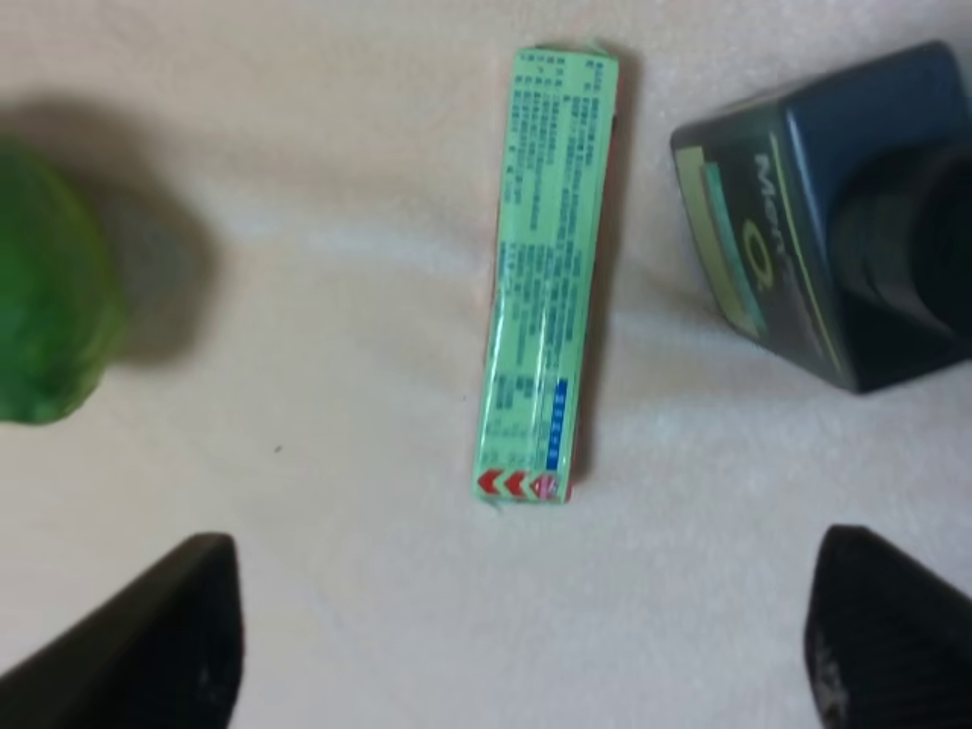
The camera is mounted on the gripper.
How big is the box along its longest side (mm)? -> 126
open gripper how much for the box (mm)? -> 27
